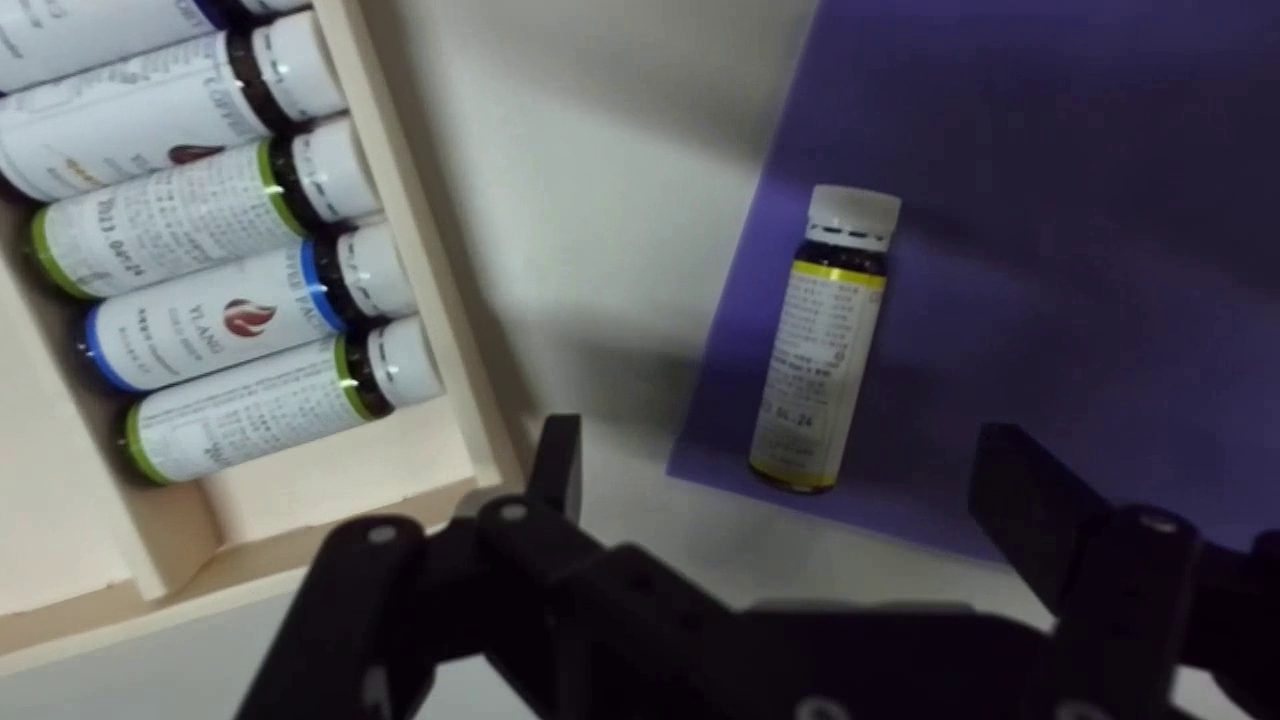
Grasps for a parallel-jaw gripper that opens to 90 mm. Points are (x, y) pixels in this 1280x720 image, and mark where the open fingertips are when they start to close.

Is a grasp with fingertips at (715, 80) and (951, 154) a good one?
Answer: No

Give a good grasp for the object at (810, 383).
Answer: [[729, 322], [886, 348]]

